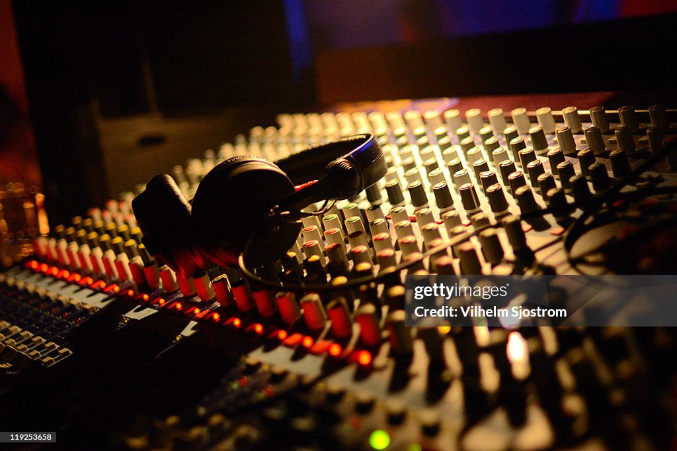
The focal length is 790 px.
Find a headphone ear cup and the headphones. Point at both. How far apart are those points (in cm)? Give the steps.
Headphone ear cup: at (242, 212), depth ≈ 52.2 cm
Headphones: at (252, 203), depth ≈ 52.4 cm
Offset in the image plane ≈ 0.8 cm
Depth offset = 52.4 − 52.2 = 0.2 cm
Total distance = √(offset in the image plane² + depth offset²) = √(0.8² + 0.2²) = 0.8 cm
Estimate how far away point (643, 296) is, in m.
0.411
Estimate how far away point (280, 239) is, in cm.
53.2
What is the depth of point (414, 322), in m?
0.442
